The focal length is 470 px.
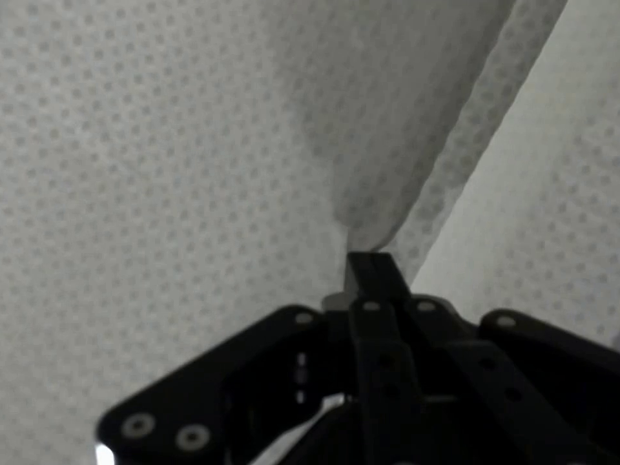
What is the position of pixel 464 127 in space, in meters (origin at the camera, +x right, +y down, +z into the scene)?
(0.060, -0.041, 0.188)

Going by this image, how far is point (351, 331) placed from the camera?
4.55 inches

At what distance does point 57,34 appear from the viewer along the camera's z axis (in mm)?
186

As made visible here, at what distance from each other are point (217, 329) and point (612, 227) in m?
0.172

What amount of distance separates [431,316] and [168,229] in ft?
0.393

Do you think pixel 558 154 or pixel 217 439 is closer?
pixel 217 439

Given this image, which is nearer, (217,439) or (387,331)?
(217,439)

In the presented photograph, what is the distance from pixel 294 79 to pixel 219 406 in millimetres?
143

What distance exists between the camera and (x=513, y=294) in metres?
0.209

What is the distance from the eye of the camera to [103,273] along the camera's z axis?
201mm

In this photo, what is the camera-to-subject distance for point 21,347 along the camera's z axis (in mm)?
200

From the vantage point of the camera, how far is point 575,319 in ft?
0.676

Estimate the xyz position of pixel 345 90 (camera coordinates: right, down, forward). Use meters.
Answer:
(0.014, -0.058, 0.194)

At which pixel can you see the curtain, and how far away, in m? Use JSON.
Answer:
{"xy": [100, 194], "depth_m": 0.196}

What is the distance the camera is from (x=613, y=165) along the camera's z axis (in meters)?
0.206

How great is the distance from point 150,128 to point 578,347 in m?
0.167

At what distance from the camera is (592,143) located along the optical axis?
20.7cm

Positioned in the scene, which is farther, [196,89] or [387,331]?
[196,89]
